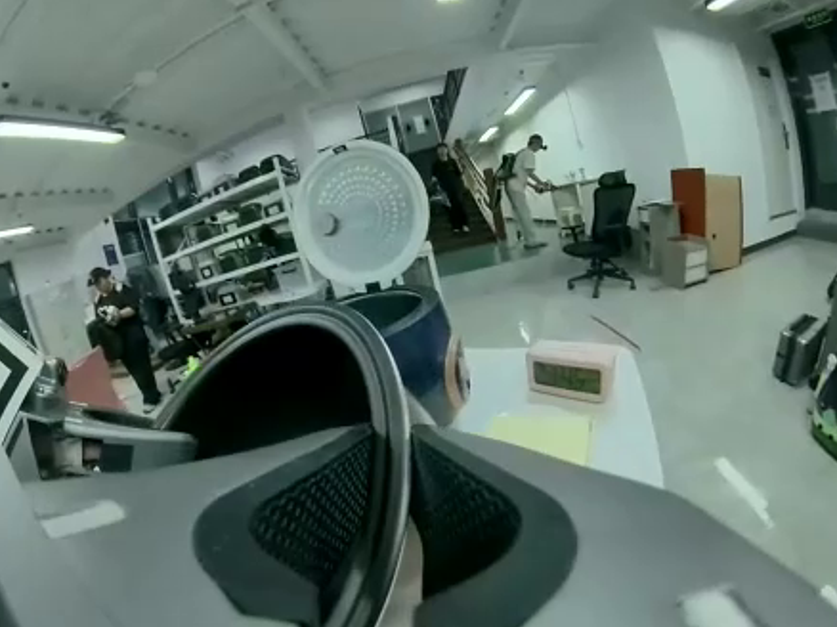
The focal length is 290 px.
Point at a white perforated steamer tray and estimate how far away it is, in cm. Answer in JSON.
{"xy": [360, 203], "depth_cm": 52.2}
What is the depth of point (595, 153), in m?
3.223
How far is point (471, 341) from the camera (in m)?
2.281
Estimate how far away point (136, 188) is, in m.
3.336
